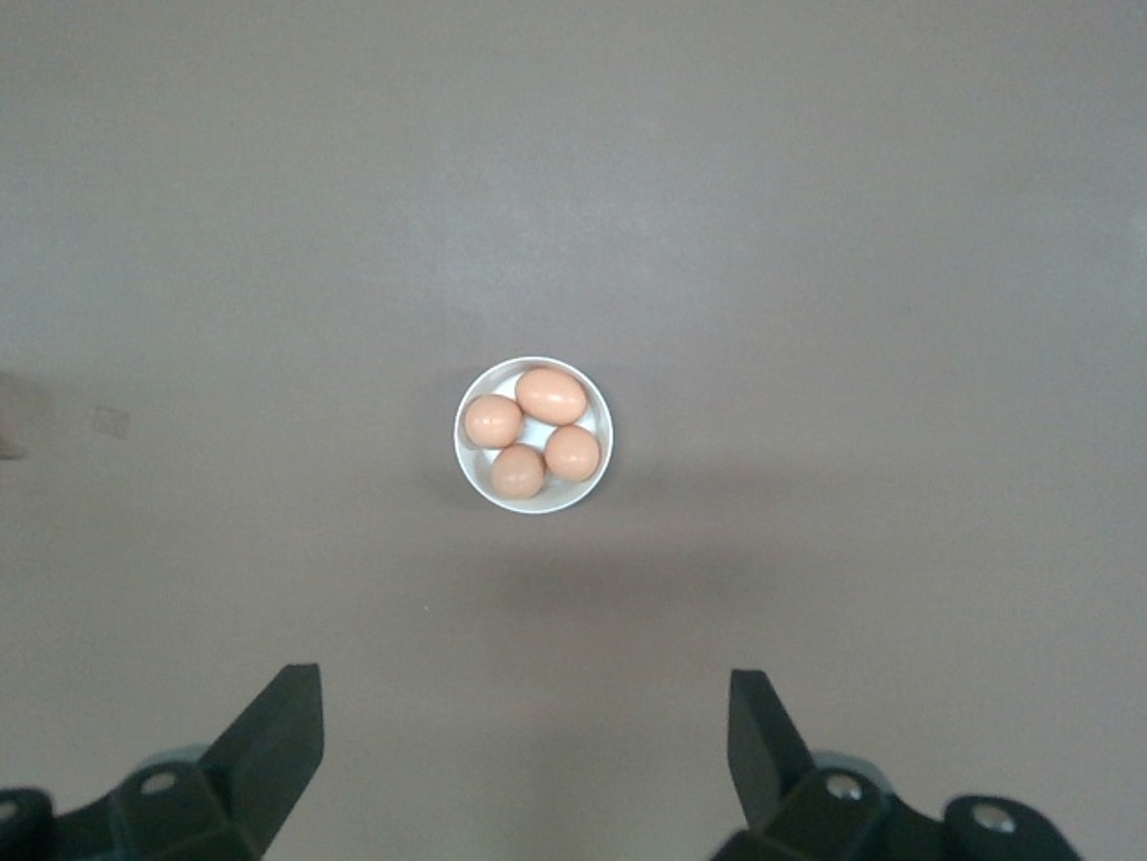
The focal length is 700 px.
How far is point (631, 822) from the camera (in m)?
0.62
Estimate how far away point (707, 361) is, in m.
0.56
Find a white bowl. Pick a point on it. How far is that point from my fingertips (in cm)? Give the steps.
Where the fingertips would meet: pixel (532, 686), depth ≈ 16.4 cm
White bowl: pixel (560, 494), depth ≈ 53.7 cm
Ahead = object depth − fingertip depth = 53.7 − 16.4 = 37.3 cm
Right of the fingertips ≈ -0.3 cm
Down from the fingertips ≈ -1.3 cm
Distance = √(ahead² + right² + down²) = √(37.3² + (-0.3)² + (-1.3)²) = 37.3 cm
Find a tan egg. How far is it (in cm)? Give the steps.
Pixel: (570, 449)
Opposite edges: (572, 426), (572, 481)
Size in the image = 481 − 426 = 55 px
True size ≈ 4.3 cm
Depth = focal length × true size ÷ size in the image = 700 × 4.3 ÷ 55 = 54.7 cm
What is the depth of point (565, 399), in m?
0.52
